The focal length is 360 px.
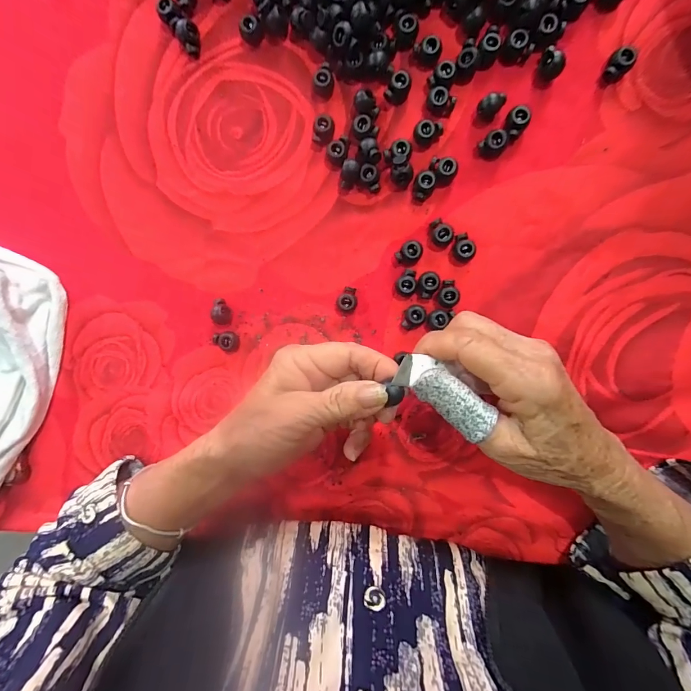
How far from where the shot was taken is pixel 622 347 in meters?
0.254

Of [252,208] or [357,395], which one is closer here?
[357,395]

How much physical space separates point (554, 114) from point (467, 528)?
299mm

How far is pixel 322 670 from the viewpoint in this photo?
0.178 metres

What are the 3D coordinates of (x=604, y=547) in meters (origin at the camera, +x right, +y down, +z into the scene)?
(0.188, 0.147, 0.260)

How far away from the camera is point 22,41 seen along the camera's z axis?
26.6cm

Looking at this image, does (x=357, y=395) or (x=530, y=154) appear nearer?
(x=357, y=395)

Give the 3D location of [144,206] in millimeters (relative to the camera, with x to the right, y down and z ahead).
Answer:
(-155, -107, 277)

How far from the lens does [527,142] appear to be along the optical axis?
0.249 m

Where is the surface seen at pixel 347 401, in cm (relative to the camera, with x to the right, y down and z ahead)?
(0.1, 3.1, 20.1)

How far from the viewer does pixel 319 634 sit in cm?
19.0

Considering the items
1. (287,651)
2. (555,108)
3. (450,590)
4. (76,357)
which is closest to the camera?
(287,651)

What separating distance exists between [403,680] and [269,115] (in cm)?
35.2

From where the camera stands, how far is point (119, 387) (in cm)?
28.9

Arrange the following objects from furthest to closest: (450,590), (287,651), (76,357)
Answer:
(76,357)
(450,590)
(287,651)

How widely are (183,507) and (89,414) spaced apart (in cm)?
12.5

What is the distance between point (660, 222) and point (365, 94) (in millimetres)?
219

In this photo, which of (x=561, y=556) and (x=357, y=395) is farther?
(x=561, y=556)

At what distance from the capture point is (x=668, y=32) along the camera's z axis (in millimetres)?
238

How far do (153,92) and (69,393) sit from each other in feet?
0.799

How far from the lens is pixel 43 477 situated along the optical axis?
0.985 feet

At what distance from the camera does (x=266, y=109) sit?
0.869ft

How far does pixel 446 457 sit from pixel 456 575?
7.5cm
